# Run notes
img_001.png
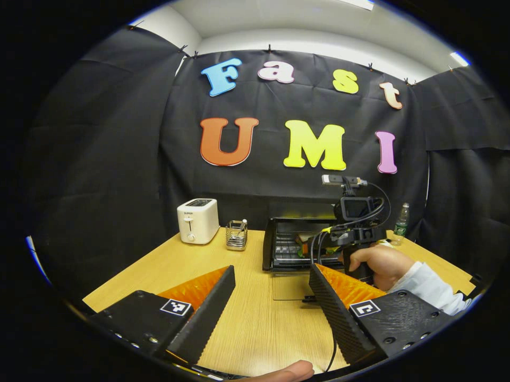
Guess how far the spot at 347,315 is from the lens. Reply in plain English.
I'd estimate 5.7 cm.
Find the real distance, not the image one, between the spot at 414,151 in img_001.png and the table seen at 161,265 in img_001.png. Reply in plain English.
It comes to 140.5 cm.
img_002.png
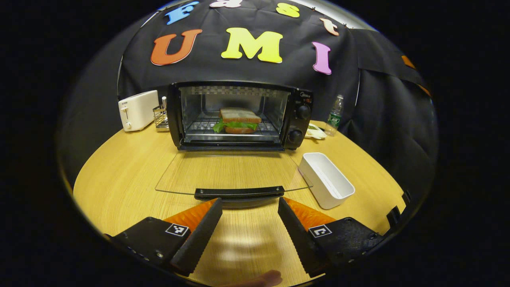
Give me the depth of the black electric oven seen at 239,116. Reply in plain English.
That's 29.6 cm.
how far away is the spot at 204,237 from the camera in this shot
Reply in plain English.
7.1 cm or so.
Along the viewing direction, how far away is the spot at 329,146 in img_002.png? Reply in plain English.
Its depth is about 40.0 cm.
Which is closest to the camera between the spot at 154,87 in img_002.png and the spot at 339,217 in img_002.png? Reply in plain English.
That would be the spot at 339,217 in img_002.png.
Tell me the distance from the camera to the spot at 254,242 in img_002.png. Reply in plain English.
Somewhere near 12.2 cm.
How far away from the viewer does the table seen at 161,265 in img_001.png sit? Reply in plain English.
It's about 39.4 cm away.
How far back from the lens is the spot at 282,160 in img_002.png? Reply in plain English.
29.9 cm, roughly.
